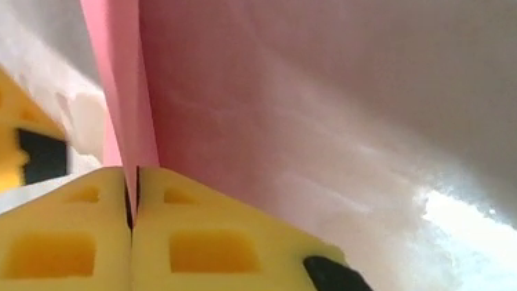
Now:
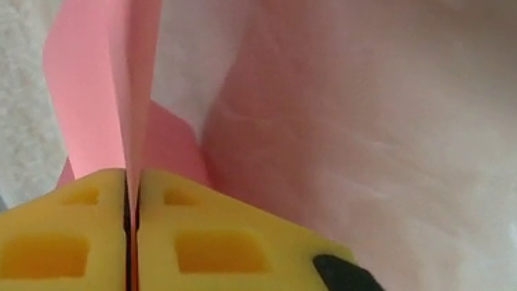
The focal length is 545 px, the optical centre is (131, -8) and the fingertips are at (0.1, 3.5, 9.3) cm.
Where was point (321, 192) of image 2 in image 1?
[282, 195]
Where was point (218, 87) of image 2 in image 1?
[166, 69]
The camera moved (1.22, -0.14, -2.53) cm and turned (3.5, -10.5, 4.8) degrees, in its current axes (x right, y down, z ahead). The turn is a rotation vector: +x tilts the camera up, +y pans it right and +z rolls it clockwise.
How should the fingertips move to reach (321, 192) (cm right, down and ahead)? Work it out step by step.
In image 1: (282, 195)
Lens distortion: small
With the camera's turn undone = (282, 195) rotated by (-3.5, 10.5, -4.8) degrees = (423, 232)
Shift in x = 423 - 321 = 102 px
Pixels from centre = 423 - 131 = 292 px
Depth = (focal length * move right - pixels from centre * move ahead) / shift = (545 * 1.22 - 292 * (-2.53)) / 102 = (664.9 - (-738.76)) / 102 = 1403.66 / 102 = 13.8 cm
Right of the camera = (x - centre x) * depth / focal length = (321 - 131) * 13.8 / 545 = 4.8 cm
Down from the camera = (y - centre y) * depth / focal length = (192 - (-8)) * 13.8 / 545 = 5.1 cm
Offset = (right, down, depth) - fingertips = (4.8, 5.1, 13.8) - (0.1, 3.5, 9.3) = (4.7, 1.6, 4.5) cm
Between the fingers? no
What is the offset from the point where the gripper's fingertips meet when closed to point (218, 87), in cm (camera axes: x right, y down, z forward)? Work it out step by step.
In image 1: (166, 69)
Lens distortion: small
With the camera's turn undone = (166, 69) rotated by (-3.5, 10.5, -4.8) degrees = (278, 99)
Shift in x = 278 - 218 = 60 px
Pixels from centre = 278 - 131 = 147 px
Depth = (focal length * move right - pixels from centre * move ahead) / shift = (545 * 1.22 - 147 * (-2.53)) / 60 = (664.9 - (-371.91)) / 60 = 1036.81 / 60 = 17.3 cm
Right of the camera = (x - centre x) * depth / focal length = (218 - 131) * 17.3 / 545 = 2.8 cm
Down from the camera = (y - centre y) * depth / focal length = (87 - (-8)) * 17.3 / 545 = 3.0 cm
Offset = (right, down, depth) - fingertips = (2.8, 3.0, 17.3) - (0.1, 3.5, 9.3) = (2.7, -0.5, 8.0) cm
Between the fingers? no
